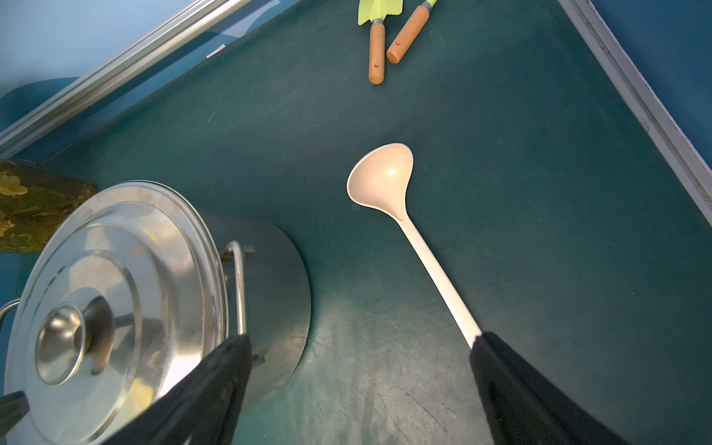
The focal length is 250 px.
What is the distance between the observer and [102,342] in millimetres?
198

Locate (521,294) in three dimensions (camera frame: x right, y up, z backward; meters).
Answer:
(0.189, -0.086, -0.282)

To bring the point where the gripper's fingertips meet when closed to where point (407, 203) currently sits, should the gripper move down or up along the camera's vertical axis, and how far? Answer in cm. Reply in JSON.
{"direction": "up", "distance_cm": 6.3}

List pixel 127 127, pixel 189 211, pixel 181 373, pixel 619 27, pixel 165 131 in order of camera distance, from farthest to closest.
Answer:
1. pixel 127 127
2. pixel 165 131
3. pixel 619 27
4. pixel 189 211
5. pixel 181 373

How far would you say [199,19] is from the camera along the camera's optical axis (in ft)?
1.436

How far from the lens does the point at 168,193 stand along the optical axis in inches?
9.44

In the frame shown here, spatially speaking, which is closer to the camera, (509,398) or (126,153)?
(509,398)

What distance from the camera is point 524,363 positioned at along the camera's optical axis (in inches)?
3.02

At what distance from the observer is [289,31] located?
464mm

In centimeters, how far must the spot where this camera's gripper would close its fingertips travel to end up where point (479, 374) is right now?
4.4

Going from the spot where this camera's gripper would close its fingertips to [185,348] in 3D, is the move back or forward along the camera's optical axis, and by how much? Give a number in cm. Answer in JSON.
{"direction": "forward", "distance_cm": 9.8}

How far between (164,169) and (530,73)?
0.631m

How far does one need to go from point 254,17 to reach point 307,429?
64.0 centimetres

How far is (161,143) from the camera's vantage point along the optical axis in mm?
505

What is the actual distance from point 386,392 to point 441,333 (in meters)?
0.095

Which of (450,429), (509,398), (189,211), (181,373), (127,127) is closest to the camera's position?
(509,398)

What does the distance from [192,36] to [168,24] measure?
41mm

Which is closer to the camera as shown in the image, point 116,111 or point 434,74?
point 434,74

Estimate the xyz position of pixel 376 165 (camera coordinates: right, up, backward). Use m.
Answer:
(0.027, 0.056, -0.316)

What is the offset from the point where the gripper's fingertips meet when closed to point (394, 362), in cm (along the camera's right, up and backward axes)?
(4.3, -12.0, -21.0)

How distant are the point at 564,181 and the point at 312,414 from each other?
1.343ft

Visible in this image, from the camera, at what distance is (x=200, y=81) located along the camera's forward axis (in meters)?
0.509

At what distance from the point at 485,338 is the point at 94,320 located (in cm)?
28.6

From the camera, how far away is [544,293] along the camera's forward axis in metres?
0.276

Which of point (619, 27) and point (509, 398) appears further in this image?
point (619, 27)

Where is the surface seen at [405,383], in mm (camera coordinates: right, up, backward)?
(60, -189, -297)

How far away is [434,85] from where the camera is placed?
0.362 meters
